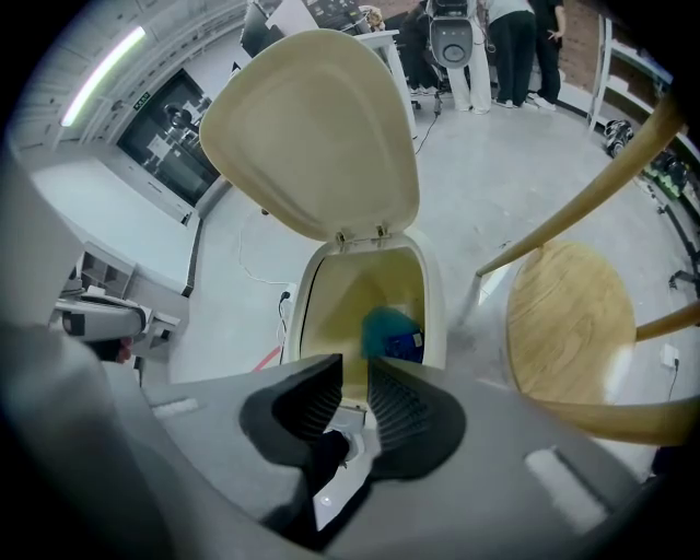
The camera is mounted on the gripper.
Could you estimate how far point <211, 272> is from the camera? Report lengths in mm.
around 1353 mm
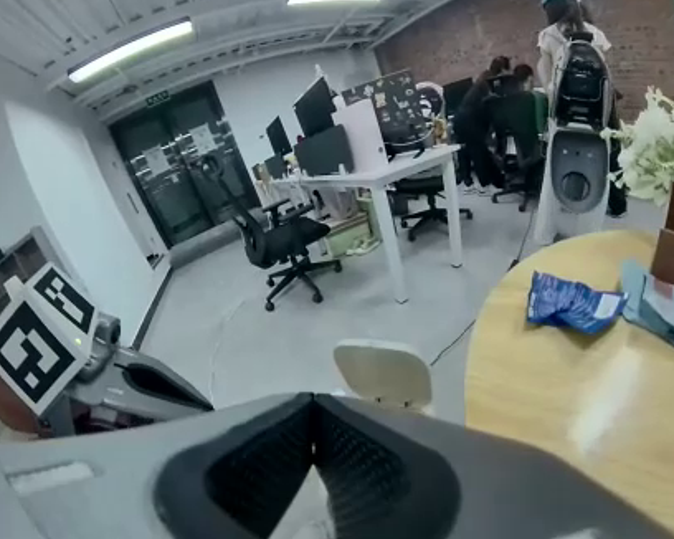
Could you estimate how far point <189, 177> is from the camera? Report lengths in mm.
around 3649 mm
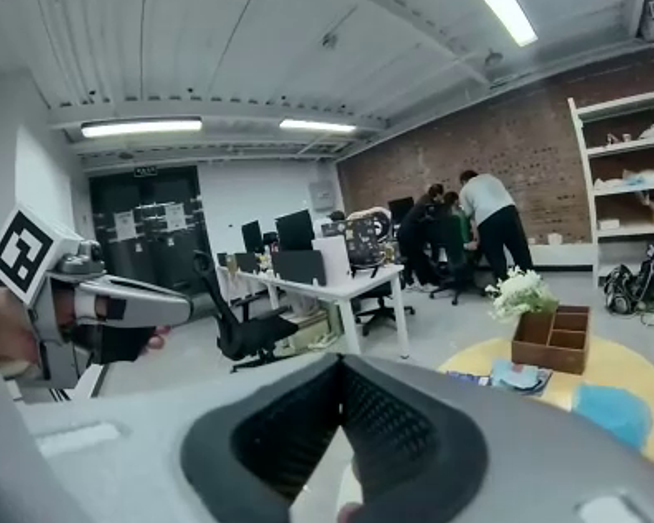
Could you estimate how far point <429, 211> is from the camera? Report lengths in mm.
around 2612 mm
